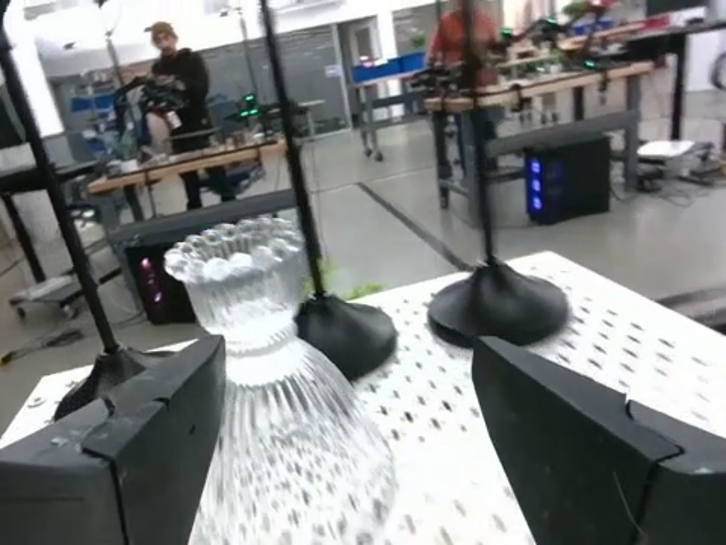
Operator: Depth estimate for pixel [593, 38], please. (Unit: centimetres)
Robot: 357.6 centimetres.
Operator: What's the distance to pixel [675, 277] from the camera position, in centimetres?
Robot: 235.2 centimetres.
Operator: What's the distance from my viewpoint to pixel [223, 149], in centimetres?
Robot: 278.9 centimetres.
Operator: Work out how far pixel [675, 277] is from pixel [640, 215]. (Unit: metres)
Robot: 0.888 metres.
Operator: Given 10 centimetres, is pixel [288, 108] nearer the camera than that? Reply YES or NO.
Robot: NO.
